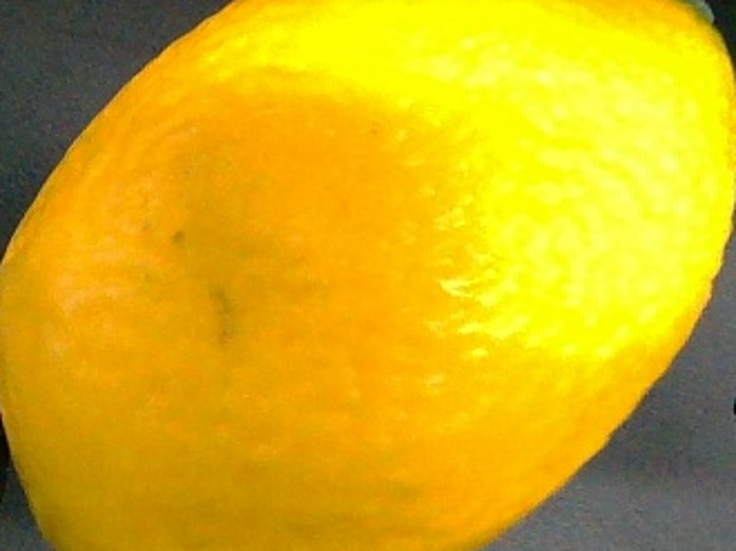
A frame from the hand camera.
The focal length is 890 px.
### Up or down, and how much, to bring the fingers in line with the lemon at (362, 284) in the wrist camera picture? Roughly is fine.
Up: 3 centimetres.

